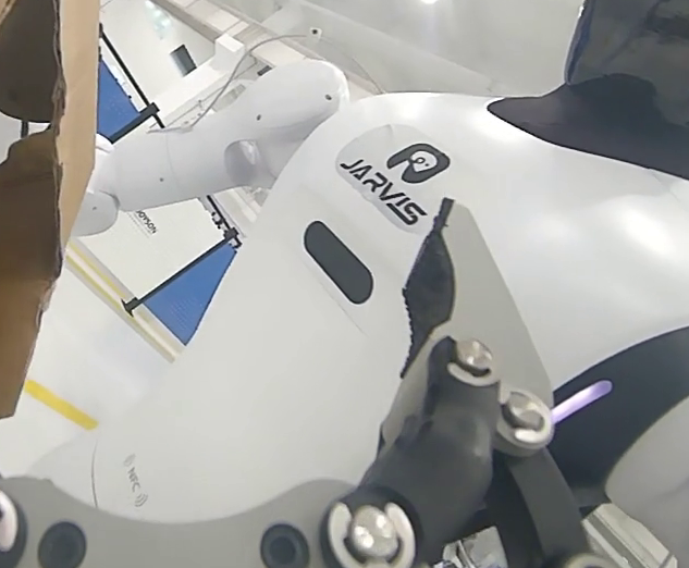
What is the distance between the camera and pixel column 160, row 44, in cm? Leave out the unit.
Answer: 622.7
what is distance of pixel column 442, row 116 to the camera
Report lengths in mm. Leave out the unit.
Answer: 368
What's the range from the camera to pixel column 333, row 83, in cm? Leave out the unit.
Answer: 48.9
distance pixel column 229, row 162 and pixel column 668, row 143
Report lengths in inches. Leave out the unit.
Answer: 14.1
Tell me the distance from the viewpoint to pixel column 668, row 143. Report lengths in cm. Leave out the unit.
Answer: 38.8
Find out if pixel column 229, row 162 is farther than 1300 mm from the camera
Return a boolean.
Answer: False
